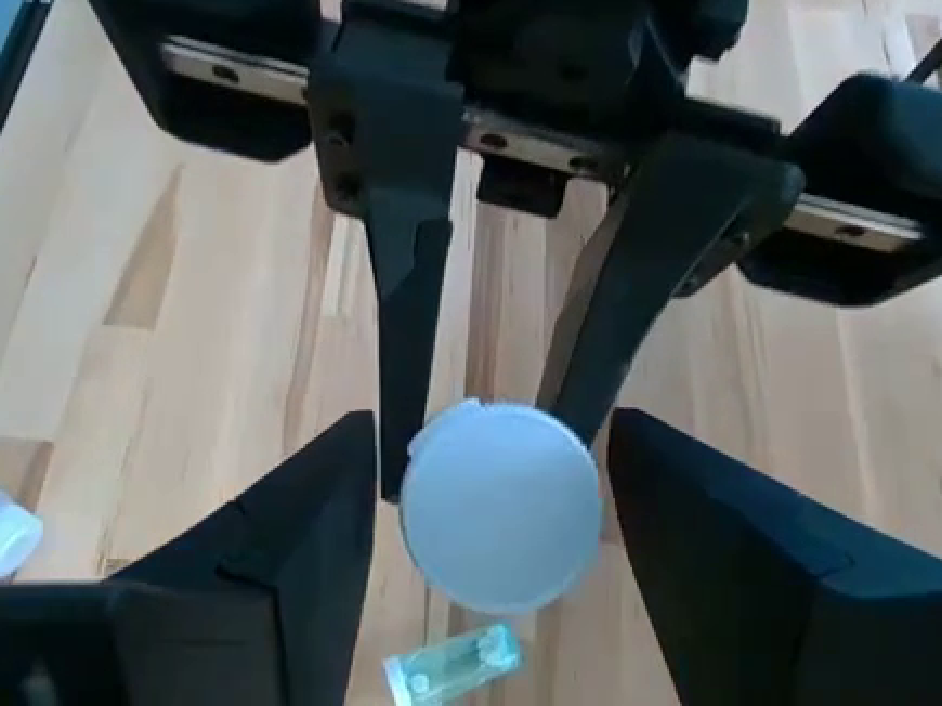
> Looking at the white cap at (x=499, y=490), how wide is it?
~2.6 centimetres
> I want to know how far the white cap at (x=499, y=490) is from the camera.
~9.2 centimetres
